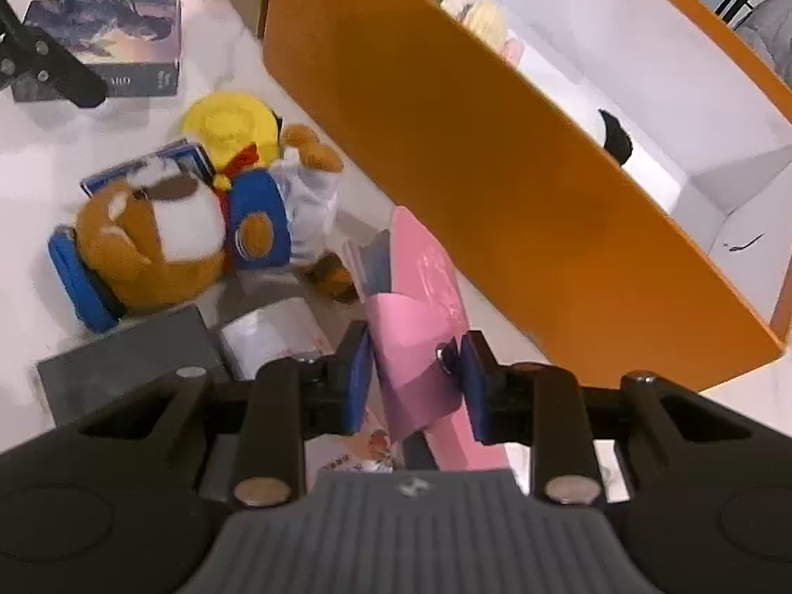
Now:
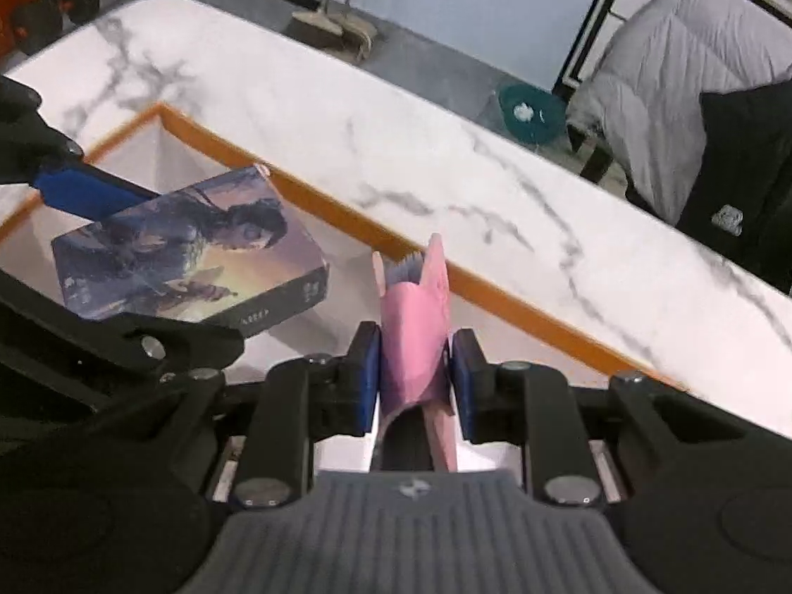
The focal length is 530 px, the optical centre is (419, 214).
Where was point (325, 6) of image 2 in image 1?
out of view
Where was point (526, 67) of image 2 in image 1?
hidden
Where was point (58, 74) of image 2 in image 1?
out of view
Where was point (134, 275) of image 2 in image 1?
moved
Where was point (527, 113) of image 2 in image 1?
hidden
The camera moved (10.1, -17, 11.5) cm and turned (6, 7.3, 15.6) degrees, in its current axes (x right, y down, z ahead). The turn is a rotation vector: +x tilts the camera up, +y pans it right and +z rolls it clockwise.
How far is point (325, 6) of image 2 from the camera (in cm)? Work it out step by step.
Same point in image 1: out of view, so can't triangulate
Depth by eye: about 179.9 cm
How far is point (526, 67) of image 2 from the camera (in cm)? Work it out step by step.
Same point in image 1: hidden, so can't triangulate
Depth by eye: about 186.8 cm
